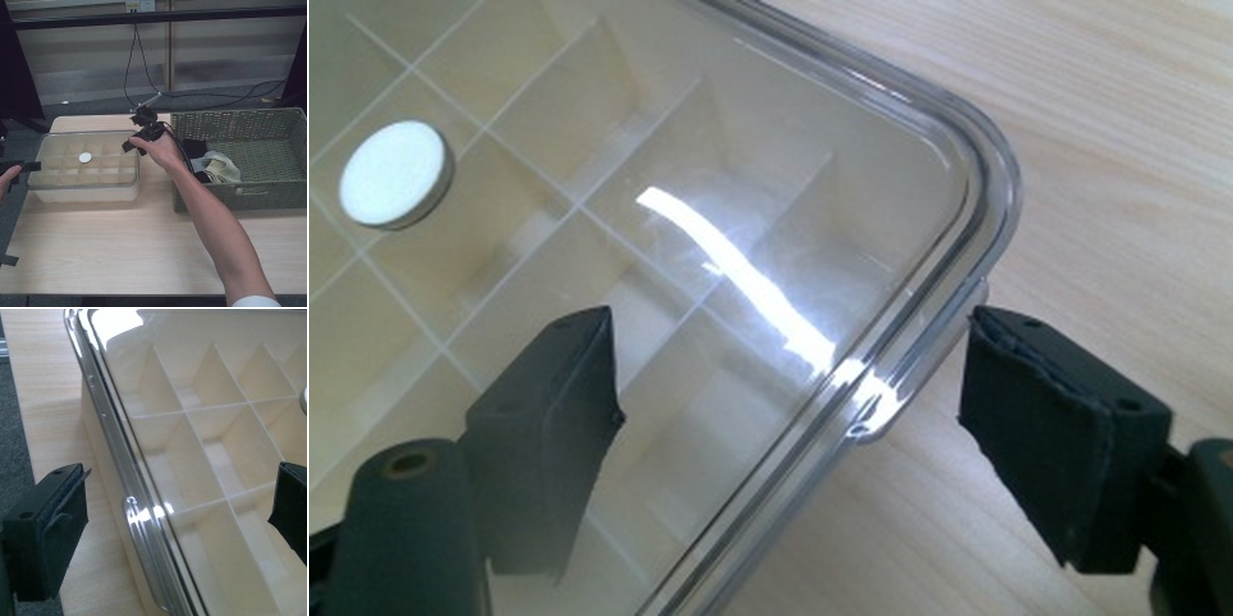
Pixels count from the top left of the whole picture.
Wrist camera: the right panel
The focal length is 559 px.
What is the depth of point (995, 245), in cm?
12.0
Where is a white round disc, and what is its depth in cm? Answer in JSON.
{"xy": [392, 175], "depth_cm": 16.1}
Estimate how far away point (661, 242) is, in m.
0.225
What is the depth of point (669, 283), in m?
0.216
